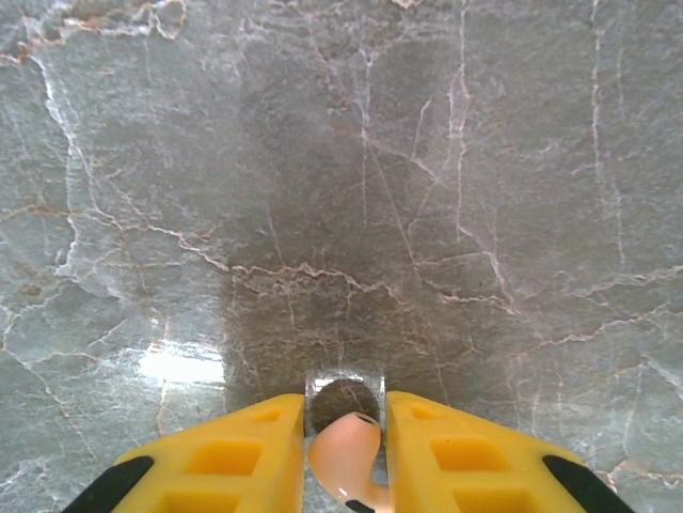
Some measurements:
How far does pixel (375, 115) lie from the point of view of this shot?
A) 6.0 inches
B) 2.9 inches
C) 1.4 inches
=> B) 2.9 inches
How far is pixel (457, 203) from me, looking through this camera?
A) 3.1 inches
B) 1.9 inches
=> A) 3.1 inches
Find the distance between pixel (667, 118) and the camera.
A) 0.8 inches
B) 5.6 inches
C) 1.5 inches
D) 2.9 inches
=> D) 2.9 inches
Let me check the distance from pixel (667, 118) to pixel (457, 203).
A) 0.6 inches
B) 1.5 inches
C) 0.4 inches
D) 1.0 inches
=> B) 1.5 inches
Say the depth of pixel (221, 141).
A) 8.9 inches
B) 5.1 inches
C) 2.9 inches
=> C) 2.9 inches
